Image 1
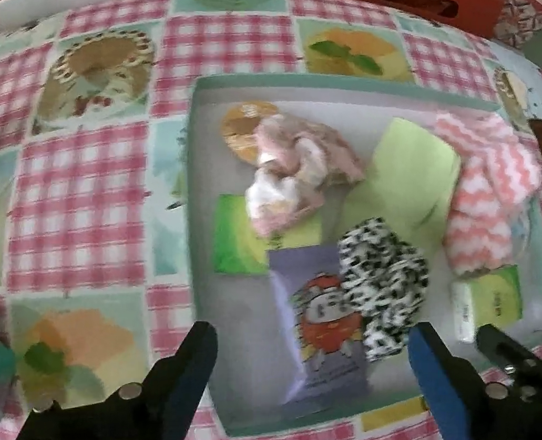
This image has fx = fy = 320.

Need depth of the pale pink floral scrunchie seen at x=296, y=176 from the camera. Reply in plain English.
Close to 17.5 centimeters.
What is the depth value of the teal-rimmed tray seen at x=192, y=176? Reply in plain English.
20.2 centimeters from the camera.
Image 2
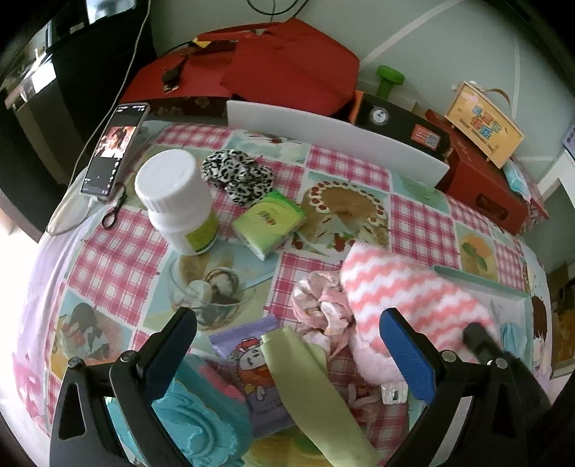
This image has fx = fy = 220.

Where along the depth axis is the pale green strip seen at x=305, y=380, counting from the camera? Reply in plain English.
Its depth is about 14.8 centimeters.
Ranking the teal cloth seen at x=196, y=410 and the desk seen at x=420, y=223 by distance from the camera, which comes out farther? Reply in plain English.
The desk, I'd say.
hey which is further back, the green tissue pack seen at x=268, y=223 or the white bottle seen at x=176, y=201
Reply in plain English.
The green tissue pack, by depth.
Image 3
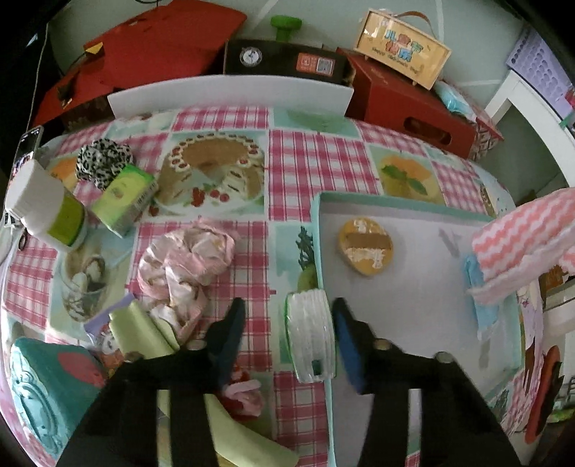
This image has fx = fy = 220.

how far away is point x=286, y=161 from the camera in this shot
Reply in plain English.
22.0 centimeters, roughly.
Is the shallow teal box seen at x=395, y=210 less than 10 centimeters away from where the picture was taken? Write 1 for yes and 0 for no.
0
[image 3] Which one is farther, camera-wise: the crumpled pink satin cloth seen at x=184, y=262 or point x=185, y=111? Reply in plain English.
Point x=185, y=111 is further.
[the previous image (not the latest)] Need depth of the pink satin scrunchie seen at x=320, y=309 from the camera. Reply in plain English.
Around 18.4 centimeters.
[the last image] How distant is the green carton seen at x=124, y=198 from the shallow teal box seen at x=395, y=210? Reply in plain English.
I get 25.9 centimeters.
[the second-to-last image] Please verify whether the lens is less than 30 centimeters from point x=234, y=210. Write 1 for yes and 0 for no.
1
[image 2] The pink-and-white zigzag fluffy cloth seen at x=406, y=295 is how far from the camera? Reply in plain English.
Its depth is about 14.1 centimeters.
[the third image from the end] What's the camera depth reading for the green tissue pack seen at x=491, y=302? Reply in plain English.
About 18.7 centimeters.
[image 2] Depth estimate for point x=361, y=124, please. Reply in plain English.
28.9 centimeters, roughly.
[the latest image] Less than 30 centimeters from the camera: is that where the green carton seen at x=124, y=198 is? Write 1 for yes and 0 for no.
1
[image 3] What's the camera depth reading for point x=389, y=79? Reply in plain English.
Looks like 31.2 centimeters.
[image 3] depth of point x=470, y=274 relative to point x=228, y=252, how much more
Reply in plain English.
3.3 centimeters farther.
